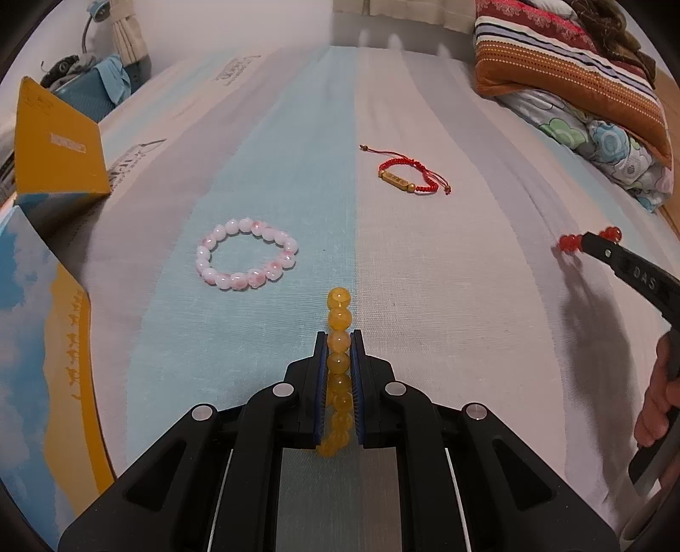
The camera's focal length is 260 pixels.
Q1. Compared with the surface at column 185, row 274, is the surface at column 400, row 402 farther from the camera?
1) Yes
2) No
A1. 2) No

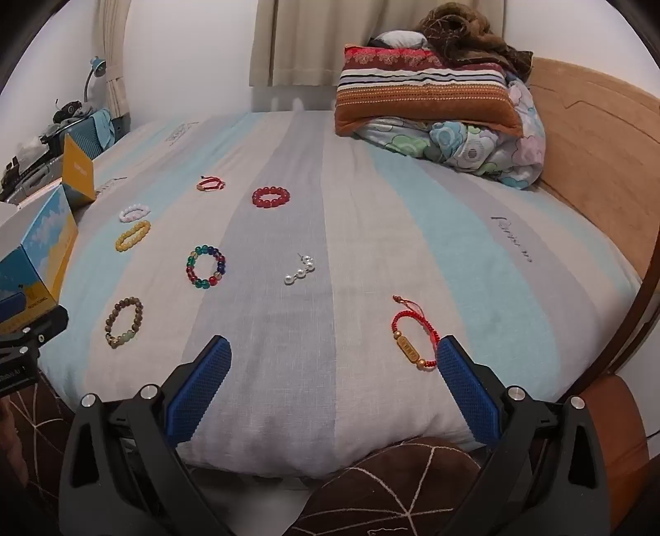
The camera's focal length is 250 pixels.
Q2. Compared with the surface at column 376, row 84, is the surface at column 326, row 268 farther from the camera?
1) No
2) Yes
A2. 1) No

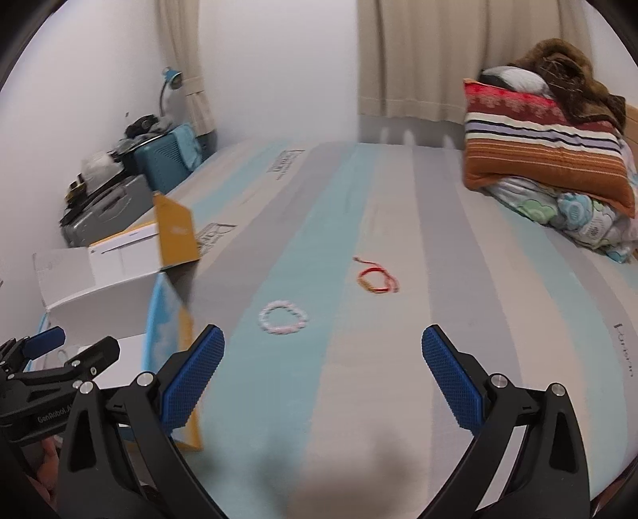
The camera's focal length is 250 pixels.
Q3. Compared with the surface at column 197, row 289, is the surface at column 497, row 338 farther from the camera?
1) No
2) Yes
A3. 1) No

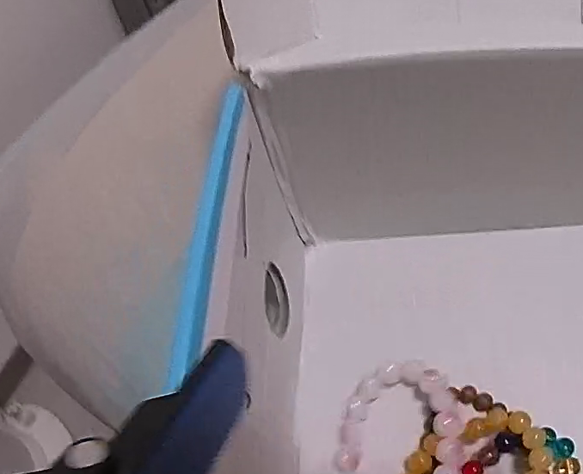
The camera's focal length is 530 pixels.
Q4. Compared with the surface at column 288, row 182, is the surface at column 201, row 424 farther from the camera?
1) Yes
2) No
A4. 2) No

